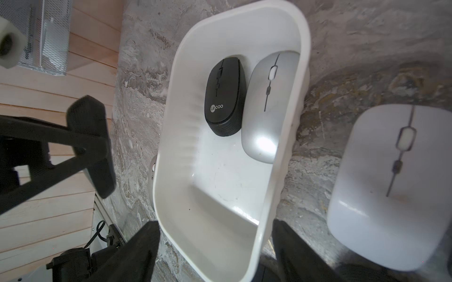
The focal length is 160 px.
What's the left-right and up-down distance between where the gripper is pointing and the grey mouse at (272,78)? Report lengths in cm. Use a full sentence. In the wrist camera view, aligning the jaws with the grey mouse at (272,78) takes a move of 5.6cm to the right and 6.7cm up.
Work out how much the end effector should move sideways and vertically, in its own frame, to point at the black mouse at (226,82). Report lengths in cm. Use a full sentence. To center the black mouse at (226,82) on the tool axis, the gripper moves 1.1cm to the right and 5.8cm up.
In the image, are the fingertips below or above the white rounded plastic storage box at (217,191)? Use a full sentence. The fingertips appear below the white rounded plastic storage box at (217,191) in the image.
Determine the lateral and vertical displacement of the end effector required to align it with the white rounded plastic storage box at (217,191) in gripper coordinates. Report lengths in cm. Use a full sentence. To line the gripper up with the white rounded plastic storage box at (217,191) in its own frame, it should move 0.1cm to the left and 8.0cm down.
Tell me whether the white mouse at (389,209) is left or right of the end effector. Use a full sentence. Compared with the jaws, the white mouse at (389,209) is off to the right.
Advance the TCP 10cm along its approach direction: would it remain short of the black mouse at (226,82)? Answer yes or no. Yes.
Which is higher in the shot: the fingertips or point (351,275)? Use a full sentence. In the shot, the fingertips appear higher than point (351,275).
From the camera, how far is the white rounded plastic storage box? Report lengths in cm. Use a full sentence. The white rounded plastic storage box appears at a camera distance of 23.2cm.
